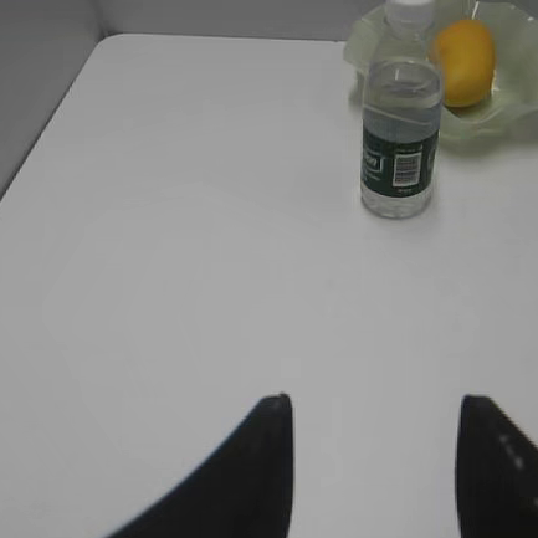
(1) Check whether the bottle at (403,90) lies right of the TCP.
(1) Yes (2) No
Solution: (1)
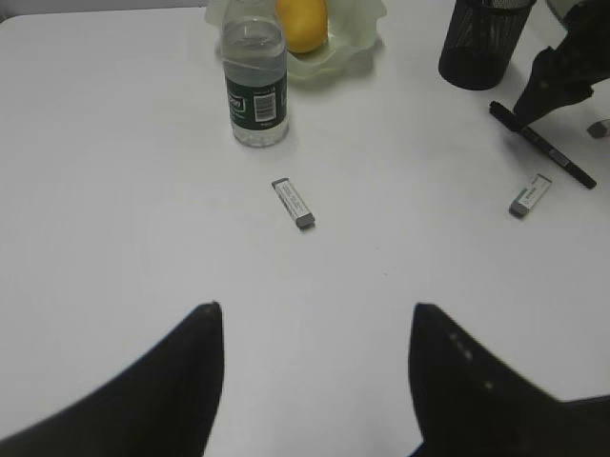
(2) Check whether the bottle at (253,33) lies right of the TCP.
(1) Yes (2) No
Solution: (2)
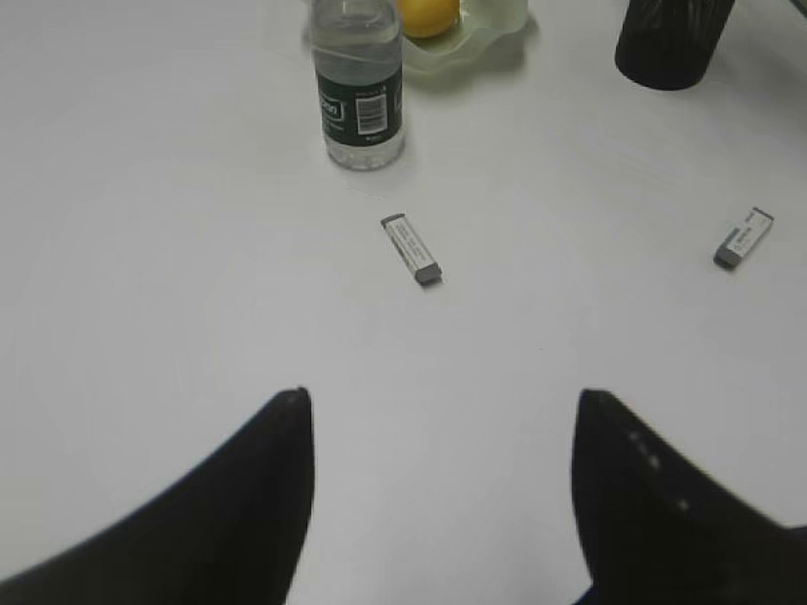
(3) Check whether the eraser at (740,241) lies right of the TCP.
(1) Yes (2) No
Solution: (1)
